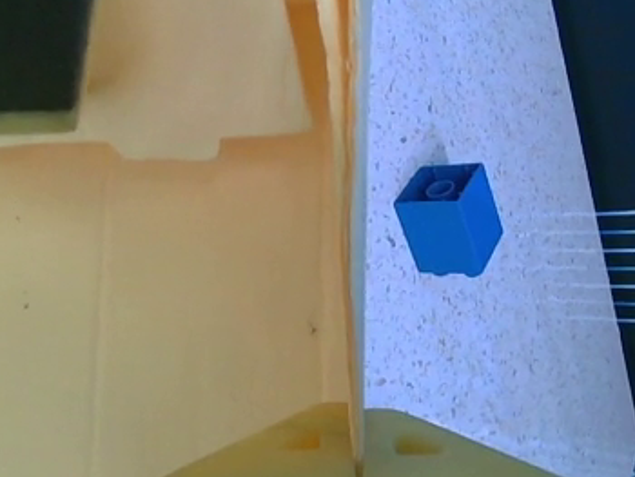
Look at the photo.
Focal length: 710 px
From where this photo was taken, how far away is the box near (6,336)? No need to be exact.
15 centimeters

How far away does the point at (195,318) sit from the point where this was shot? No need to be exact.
14 centimeters

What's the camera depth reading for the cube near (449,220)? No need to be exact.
30 centimeters

